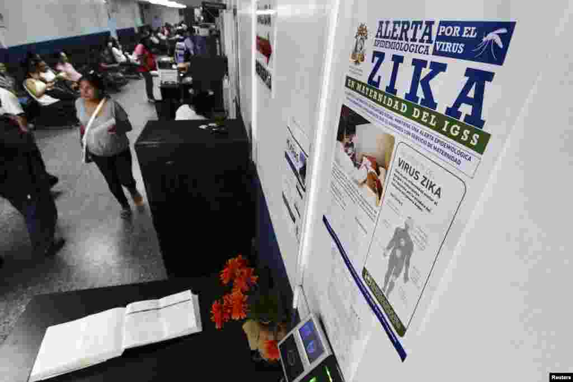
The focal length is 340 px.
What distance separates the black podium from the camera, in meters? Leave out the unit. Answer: 1.84
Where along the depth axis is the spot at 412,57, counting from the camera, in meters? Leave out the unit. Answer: 0.50
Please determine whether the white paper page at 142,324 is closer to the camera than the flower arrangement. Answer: No
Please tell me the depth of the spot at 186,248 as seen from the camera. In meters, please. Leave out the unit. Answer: 2.02
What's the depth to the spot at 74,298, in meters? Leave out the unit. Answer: 1.24
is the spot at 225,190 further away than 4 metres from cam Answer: No
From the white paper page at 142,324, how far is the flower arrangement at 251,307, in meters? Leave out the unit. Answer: 0.42
